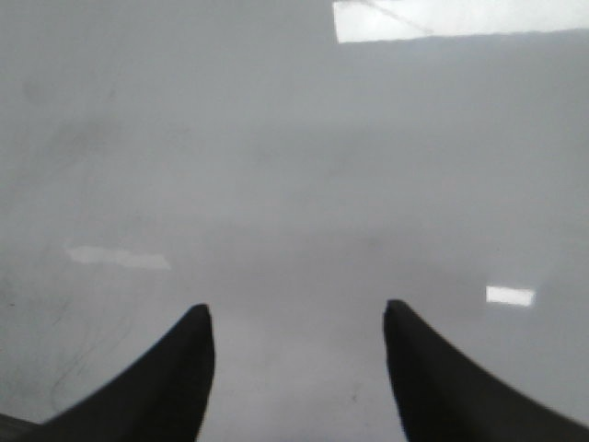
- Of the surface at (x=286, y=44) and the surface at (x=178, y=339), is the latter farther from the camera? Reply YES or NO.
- NO
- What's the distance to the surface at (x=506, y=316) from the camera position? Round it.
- 9 in
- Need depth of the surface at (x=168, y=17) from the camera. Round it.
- 11 in
